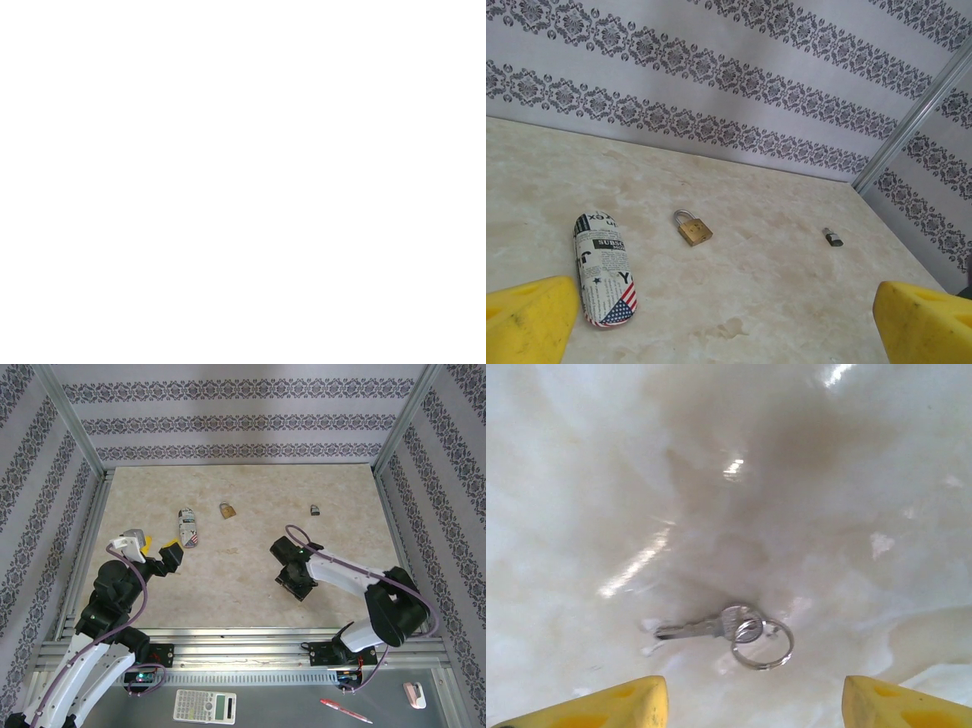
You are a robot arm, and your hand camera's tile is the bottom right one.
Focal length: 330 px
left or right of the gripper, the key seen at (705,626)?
Left.

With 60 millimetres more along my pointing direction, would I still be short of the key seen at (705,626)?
No

